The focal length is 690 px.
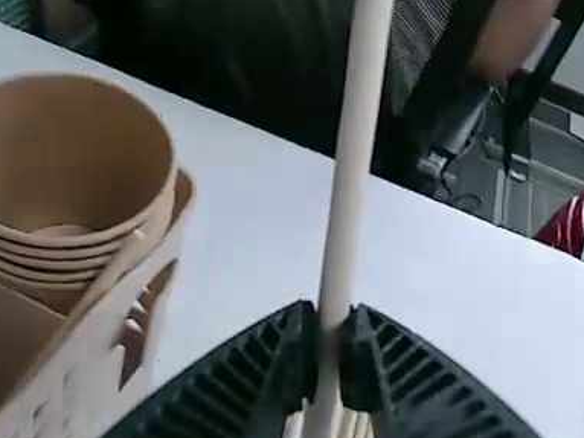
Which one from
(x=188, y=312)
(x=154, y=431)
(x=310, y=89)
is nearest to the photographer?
(x=154, y=431)

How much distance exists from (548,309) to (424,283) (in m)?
0.096

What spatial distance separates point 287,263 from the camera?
1.554ft

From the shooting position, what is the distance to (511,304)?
493mm

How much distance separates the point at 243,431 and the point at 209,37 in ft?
2.466

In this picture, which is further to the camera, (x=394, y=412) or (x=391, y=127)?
(x=391, y=127)

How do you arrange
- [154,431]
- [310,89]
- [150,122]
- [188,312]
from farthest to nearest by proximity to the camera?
[310,89] > [188,312] > [150,122] > [154,431]

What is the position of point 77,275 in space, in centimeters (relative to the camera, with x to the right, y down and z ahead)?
(-7.3, 1.9, 24.4)

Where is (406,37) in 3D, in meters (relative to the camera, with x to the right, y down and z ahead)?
(0.119, -0.189, 0.710)

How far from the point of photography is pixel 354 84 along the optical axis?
0.414 ft

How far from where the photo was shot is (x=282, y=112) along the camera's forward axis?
830 millimetres

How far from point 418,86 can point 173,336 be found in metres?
0.439

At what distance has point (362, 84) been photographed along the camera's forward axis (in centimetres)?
12.6

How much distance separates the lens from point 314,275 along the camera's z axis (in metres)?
0.472

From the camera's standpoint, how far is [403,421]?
0.321 ft

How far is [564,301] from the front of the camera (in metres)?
0.507

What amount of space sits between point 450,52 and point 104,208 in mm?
488

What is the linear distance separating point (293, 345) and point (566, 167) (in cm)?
189.2

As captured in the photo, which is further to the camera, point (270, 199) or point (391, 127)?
point (391, 127)

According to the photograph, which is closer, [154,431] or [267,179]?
[154,431]

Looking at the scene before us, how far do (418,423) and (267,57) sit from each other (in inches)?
28.43

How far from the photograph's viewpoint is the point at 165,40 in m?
0.846

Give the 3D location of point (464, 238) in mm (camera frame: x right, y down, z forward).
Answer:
(134, 16, 528)
